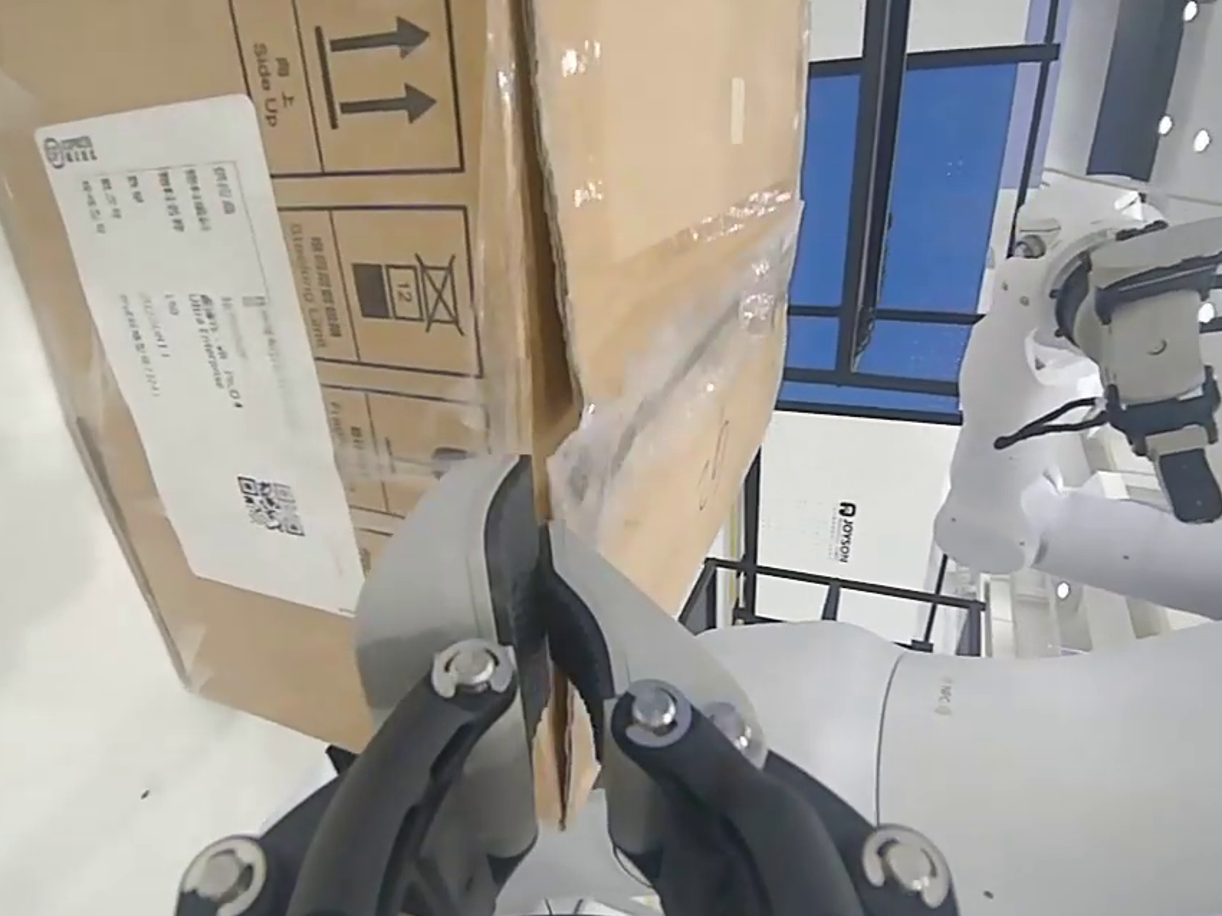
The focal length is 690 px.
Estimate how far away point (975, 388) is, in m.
0.554
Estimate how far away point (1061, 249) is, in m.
0.419
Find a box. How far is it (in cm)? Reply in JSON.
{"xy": [384, 130], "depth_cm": 12.3}
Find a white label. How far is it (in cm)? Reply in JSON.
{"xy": [167, 193], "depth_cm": 15.0}
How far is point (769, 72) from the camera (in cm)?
26.8
